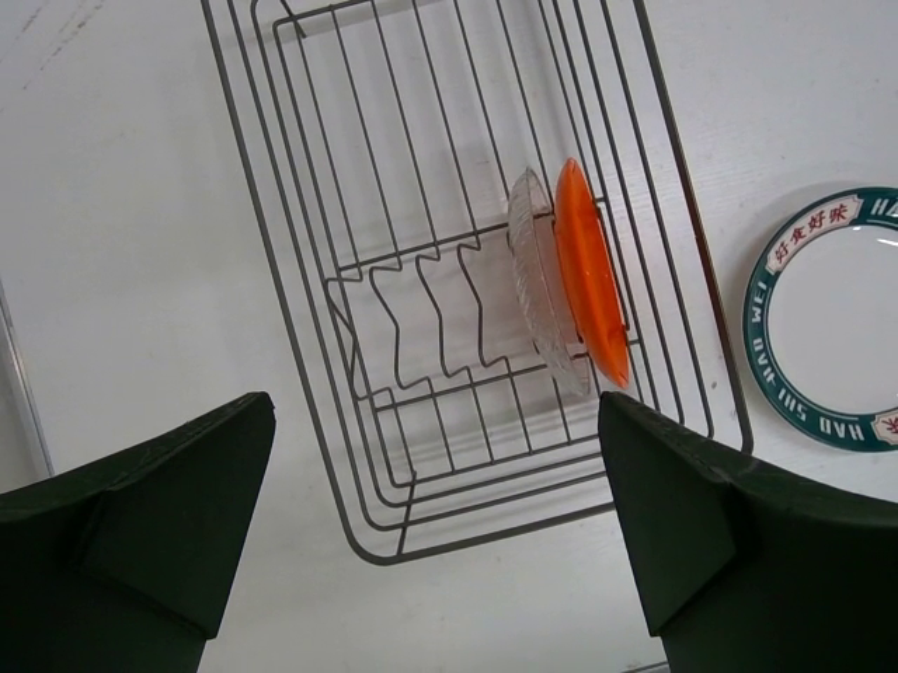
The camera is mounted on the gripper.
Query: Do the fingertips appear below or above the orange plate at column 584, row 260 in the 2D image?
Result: below
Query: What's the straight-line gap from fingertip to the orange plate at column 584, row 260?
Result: approximately 17.6cm
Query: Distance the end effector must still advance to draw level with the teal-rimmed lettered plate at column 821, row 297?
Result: approximately 21.5cm
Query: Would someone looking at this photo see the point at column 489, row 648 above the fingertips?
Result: no
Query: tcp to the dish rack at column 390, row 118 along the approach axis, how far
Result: approximately 32.5cm
